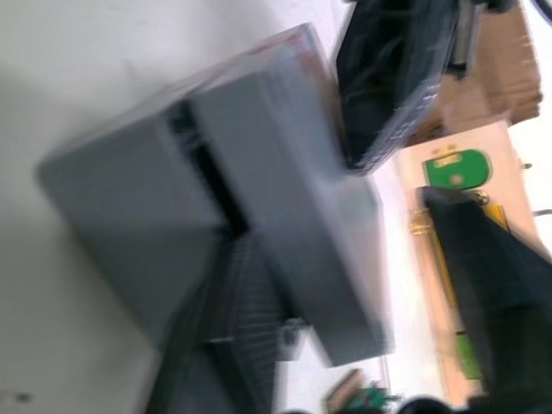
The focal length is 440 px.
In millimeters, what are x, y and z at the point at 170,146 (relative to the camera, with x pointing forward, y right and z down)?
(86, -20, -12)

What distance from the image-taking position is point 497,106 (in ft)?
1.957

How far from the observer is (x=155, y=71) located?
142mm

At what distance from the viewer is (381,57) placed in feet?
0.373

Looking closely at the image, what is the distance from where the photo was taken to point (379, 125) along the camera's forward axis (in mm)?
113

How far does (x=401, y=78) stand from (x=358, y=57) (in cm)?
1.8

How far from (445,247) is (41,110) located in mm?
91

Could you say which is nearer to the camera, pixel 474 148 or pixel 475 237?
pixel 475 237

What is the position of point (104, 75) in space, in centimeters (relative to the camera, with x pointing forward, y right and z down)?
(12.1, -4.7, -3.6)

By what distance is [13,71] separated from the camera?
0.096 metres

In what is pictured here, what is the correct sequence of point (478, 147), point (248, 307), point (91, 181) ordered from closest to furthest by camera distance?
point (248, 307), point (91, 181), point (478, 147)

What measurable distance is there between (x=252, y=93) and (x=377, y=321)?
5.5 centimetres

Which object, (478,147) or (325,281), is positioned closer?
(325,281)

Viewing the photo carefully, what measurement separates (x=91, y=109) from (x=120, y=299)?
49 mm

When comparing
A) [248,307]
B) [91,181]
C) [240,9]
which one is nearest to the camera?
[248,307]

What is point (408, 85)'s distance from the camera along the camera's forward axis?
0.347 ft

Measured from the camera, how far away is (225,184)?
0.283 ft

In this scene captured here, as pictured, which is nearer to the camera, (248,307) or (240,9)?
(248,307)

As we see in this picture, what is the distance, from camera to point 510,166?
47.3 centimetres

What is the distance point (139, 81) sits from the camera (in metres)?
0.134

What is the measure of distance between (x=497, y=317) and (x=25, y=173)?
93 mm

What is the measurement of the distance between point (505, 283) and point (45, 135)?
97mm

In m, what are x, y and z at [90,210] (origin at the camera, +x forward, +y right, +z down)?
(0.098, -0.040, 0.001)
